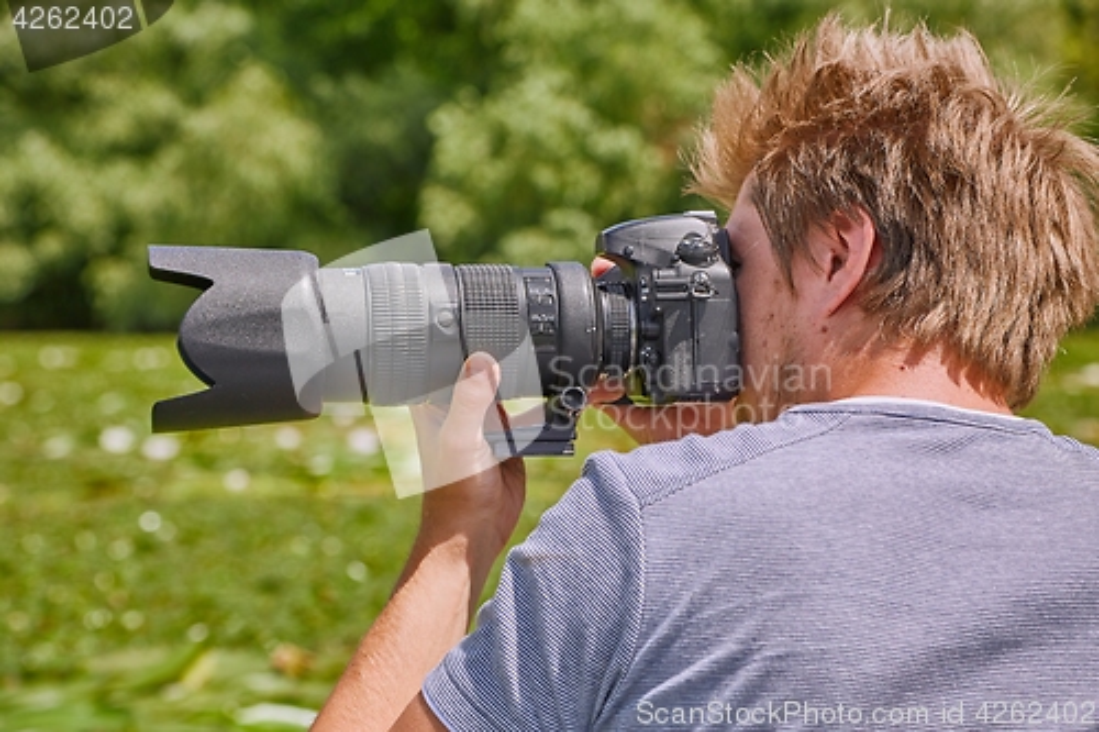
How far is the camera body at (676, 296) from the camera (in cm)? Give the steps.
Edges: (668, 215), (668, 404)
Real size ≈ 11.8 cm
Apparent size = 404 − 215 = 189 px
Focal length ≈ 3300 px
Depth = focal length × real size ÷ apparent size = 3300 × 11.8 ÷ 189 = 206.0 cm
